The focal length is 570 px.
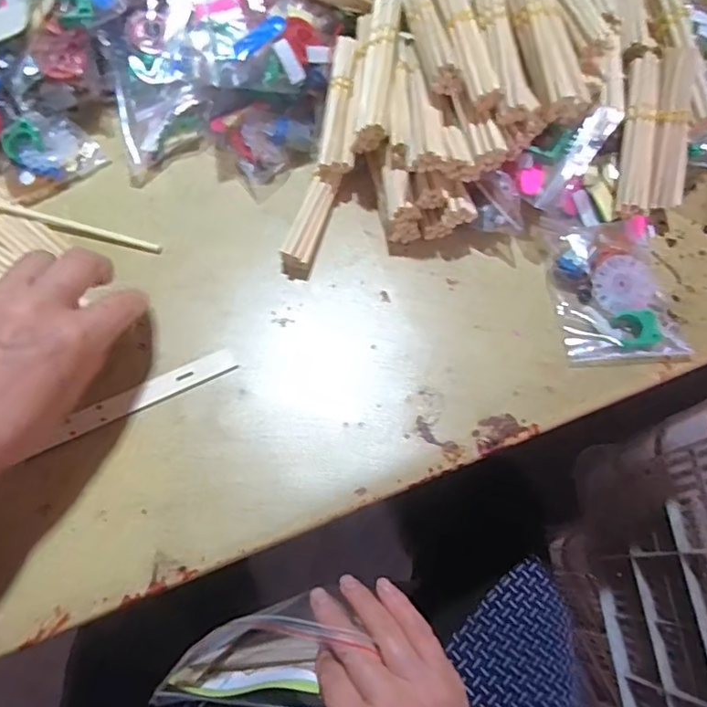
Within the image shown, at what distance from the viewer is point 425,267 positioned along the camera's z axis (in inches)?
15.76

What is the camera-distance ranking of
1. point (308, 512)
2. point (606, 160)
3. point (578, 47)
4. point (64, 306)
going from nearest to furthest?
point (64, 306) → point (308, 512) → point (578, 47) → point (606, 160)

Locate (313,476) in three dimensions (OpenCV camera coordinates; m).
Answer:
(-0.024, 0.074, 0.342)

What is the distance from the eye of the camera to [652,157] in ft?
1.277

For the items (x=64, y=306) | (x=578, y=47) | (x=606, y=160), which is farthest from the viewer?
(x=606, y=160)

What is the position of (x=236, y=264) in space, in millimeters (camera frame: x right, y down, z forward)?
(-83, -63, 398)

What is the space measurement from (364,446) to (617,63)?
312 millimetres

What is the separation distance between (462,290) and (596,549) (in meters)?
0.512

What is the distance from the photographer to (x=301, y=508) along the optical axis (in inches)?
13.25

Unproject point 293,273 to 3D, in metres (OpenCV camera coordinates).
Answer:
(-0.042, -0.056, 0.395)

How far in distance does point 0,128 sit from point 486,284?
1.205 feet

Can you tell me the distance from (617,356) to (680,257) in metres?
0.104

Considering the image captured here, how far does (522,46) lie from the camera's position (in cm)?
36.3

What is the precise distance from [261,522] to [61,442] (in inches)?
5.25

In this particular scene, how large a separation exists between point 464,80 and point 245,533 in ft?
1.002

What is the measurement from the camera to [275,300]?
388 mm

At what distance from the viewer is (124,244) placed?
15.79 inches

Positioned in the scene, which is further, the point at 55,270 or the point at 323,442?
the point at 323,442

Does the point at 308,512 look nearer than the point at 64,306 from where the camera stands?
No

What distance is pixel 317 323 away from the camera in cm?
38.3

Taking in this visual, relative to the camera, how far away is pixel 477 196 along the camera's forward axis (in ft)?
1.284

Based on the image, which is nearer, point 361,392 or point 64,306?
point 64,306

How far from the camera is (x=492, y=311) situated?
1.281 feet
